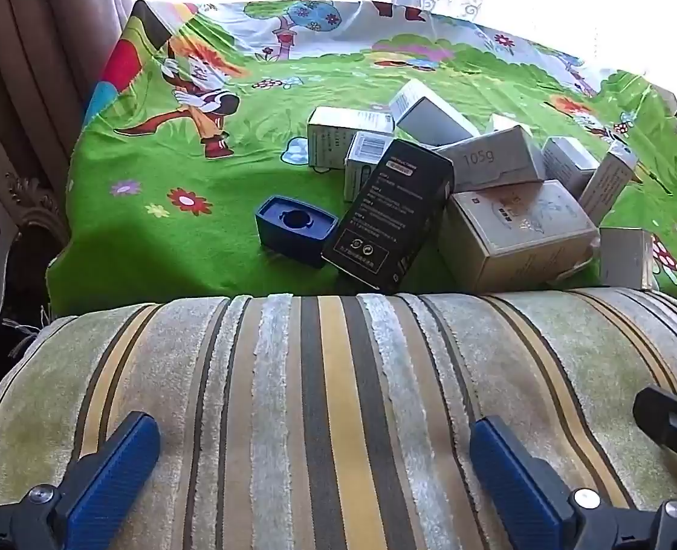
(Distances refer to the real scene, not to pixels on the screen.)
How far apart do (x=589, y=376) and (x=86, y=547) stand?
17.6 cm

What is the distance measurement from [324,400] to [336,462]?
0.072ft

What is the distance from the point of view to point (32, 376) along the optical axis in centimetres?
11.6

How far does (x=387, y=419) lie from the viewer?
109 mm

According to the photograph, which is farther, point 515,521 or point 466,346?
point 466,346

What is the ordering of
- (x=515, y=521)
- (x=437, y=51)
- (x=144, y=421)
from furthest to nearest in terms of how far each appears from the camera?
(x=437, y=51) → (x=144, y=421) → (x=515, y=521)

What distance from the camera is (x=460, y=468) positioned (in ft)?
0.317

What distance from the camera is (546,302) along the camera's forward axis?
0.170 m

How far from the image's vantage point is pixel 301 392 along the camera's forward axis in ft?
0.382

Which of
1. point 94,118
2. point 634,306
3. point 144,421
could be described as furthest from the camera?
point 94,118

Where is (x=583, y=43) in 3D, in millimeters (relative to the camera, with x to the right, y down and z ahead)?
(599, -577, 630)

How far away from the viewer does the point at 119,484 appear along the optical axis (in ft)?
0.243

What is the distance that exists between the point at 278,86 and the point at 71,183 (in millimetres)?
283

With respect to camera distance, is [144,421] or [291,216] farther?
[291,216]

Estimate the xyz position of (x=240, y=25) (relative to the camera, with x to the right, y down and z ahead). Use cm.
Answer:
(-15.8, -43.7, 52.4)

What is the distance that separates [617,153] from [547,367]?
0.579 ft

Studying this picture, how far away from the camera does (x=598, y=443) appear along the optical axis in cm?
10.1

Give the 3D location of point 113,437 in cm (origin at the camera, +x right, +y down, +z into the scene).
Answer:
(-6.3, 4.5, 8.4)

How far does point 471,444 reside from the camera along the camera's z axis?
0.101 meters

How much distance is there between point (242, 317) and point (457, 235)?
13.7 cm

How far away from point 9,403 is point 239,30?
626 mm

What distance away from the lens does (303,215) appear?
9.37 inches

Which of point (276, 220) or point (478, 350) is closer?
point (478, 350)
